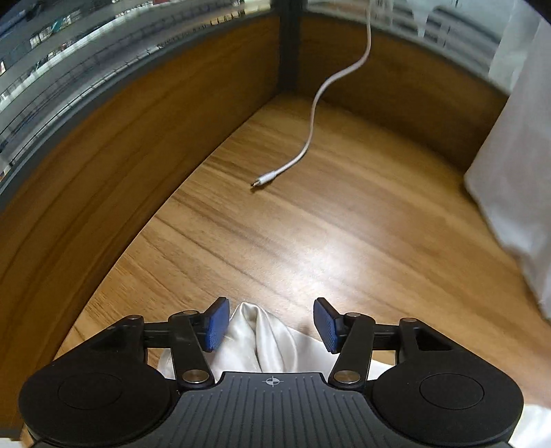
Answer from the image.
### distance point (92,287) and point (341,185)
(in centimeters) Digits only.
26.3

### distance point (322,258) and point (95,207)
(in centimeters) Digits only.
19.3

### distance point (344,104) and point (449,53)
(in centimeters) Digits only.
16.2

